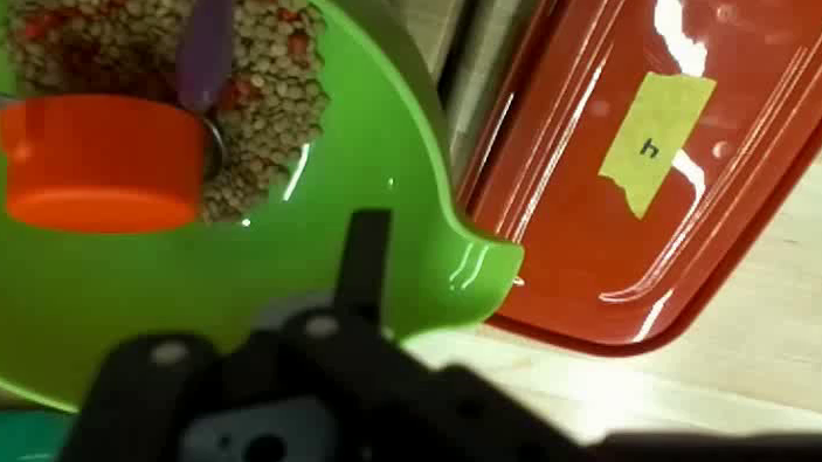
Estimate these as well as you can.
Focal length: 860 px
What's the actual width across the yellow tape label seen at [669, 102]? 2.5 centimeters.
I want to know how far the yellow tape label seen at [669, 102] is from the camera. 31.2 centimeters.
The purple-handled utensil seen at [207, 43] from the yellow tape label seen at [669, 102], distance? 16.2 centimeters.
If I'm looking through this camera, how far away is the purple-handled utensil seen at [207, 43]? 24.6 centimeters.
